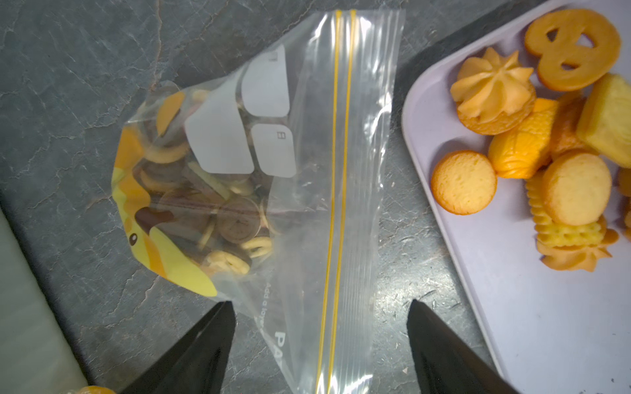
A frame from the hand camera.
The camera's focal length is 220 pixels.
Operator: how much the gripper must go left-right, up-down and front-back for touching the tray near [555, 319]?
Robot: Right by 18.1 cm / down by 7.1 cm / forward by 4.6 cm
